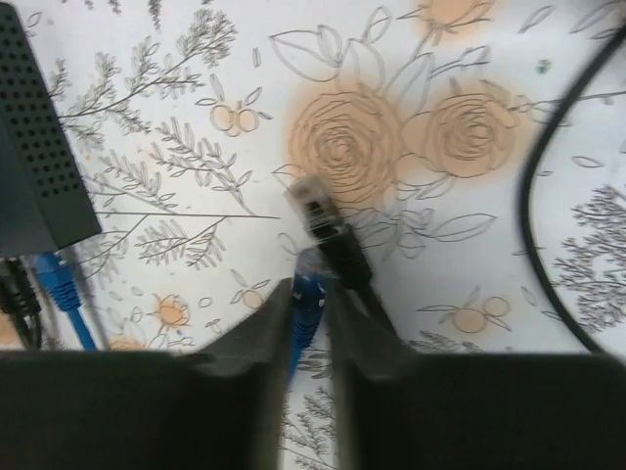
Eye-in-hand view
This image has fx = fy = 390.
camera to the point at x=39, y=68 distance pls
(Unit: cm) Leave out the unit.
16.3

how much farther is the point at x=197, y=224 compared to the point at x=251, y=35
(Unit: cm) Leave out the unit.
3.5

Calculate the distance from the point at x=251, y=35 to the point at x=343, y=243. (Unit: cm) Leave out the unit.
7.8

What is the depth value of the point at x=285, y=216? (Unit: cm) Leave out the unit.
15.0

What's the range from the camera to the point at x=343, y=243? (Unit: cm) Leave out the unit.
13.8

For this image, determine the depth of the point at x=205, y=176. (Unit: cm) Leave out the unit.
15.5

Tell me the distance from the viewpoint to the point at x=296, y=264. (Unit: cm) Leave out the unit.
15.6

